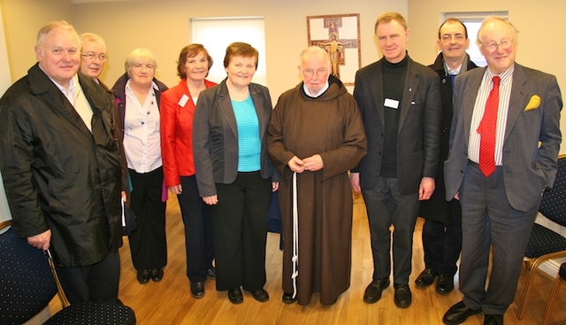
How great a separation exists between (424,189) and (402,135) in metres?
0.37

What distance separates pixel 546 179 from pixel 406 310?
1140 mm

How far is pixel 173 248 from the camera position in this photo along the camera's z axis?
3865mm

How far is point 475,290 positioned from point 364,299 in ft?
2.20

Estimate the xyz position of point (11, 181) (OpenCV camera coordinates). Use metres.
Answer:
(-1.14, 0.08, 1.86)

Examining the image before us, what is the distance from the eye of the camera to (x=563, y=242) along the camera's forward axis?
2.56 meters

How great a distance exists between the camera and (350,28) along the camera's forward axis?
5289mm

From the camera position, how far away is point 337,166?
2.49 m

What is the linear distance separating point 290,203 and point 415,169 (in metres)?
0.76

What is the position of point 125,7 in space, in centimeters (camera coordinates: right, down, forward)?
(-201, -197, 565)

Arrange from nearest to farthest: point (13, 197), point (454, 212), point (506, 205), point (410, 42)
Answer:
1. point (13, 197)
2. point (506, 205)
3. point (454, 212)
4. point (410, 42)

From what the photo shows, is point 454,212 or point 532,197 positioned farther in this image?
point 454,212

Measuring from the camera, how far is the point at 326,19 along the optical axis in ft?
17.4

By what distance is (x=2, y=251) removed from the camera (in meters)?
1.84

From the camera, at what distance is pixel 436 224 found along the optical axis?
2936 mm

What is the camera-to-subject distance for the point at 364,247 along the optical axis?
3.77 meters

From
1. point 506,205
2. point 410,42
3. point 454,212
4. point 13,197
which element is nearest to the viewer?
point 13,197

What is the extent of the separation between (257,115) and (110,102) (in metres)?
0.83

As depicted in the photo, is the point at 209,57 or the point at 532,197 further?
the point at 209,57

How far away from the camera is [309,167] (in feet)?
8.14

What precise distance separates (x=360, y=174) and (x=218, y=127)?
2.98 ft

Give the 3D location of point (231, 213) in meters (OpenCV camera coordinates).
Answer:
(-0.32, 0.32, 2.73)
